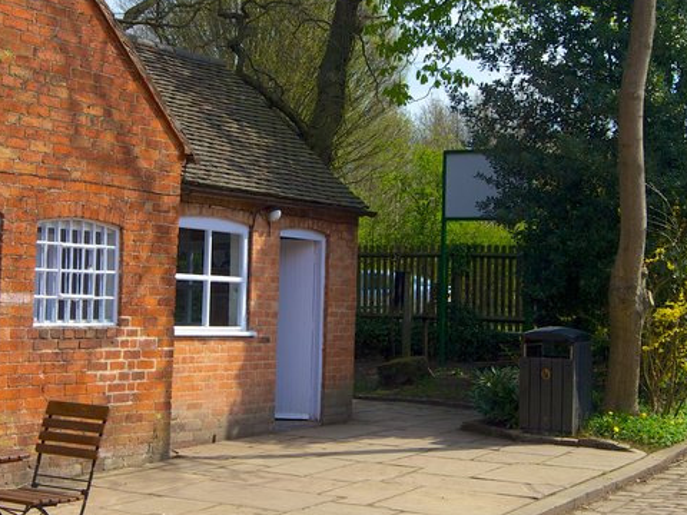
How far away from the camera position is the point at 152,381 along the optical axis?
40.3 ft

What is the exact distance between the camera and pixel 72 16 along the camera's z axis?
37.0 feet

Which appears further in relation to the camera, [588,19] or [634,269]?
[588,19]

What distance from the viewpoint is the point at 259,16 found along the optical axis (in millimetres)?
23585

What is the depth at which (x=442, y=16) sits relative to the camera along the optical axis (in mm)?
20868

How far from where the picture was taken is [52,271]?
11227 mm

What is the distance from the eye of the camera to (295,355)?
16.1 metres

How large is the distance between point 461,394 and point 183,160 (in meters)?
8.19

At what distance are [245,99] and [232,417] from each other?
524 centimetres

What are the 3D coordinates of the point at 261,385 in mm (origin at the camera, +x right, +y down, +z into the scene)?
(-1048, 1626, 14778)

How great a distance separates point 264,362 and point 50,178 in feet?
15.4

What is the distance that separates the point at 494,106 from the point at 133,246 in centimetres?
775

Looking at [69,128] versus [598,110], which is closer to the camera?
[69,128]

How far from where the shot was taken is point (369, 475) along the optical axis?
11.7m

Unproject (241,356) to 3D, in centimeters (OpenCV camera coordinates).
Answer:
(-127, 123, 1441)

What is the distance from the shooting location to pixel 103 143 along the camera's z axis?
11609mm

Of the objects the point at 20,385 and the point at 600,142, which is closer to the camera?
the point at 20,385

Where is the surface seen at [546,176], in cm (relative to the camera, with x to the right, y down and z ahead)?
(298, -120, 1738)

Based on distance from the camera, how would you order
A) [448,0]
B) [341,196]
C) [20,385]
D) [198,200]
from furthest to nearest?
[448,0], [341,196], [198,200], [20,385]

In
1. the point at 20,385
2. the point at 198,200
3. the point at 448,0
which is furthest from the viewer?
the point at 448,0

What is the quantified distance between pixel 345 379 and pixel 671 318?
455 cm

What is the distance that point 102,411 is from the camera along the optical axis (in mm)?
7689

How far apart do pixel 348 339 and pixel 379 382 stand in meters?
3.99
